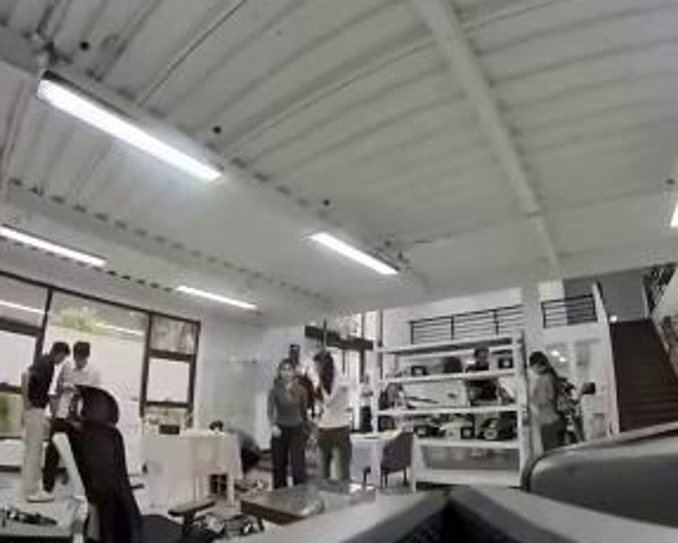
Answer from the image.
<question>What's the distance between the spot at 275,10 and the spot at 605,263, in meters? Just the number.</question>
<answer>3.94</answer>
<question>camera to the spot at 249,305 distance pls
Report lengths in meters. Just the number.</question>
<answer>5.03</answer>
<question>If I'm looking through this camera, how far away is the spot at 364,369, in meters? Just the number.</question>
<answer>4.76</answer>
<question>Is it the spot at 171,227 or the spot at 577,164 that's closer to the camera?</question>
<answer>spot at 577,164</answer>
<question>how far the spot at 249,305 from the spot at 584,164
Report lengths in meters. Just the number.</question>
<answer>4.33</answer>
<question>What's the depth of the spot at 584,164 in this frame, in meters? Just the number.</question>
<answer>2.26</answer>
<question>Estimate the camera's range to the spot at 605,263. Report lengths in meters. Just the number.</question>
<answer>3.35</answer>
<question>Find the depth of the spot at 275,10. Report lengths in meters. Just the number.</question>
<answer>1.57</answer>
